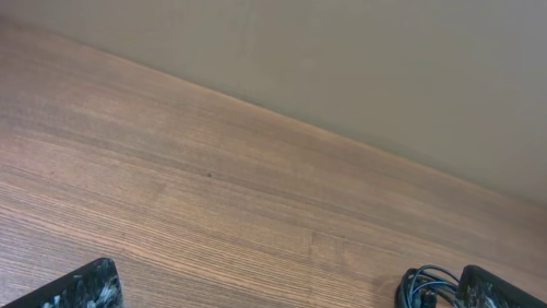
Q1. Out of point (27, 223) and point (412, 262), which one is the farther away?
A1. point (412, 262)

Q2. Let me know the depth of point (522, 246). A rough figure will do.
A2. around 51 cm

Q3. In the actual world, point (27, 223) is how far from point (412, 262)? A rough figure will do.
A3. around 37 cm

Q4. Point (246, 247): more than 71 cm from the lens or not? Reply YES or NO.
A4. NO

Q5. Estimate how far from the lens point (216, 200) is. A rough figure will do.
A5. around 38 cm

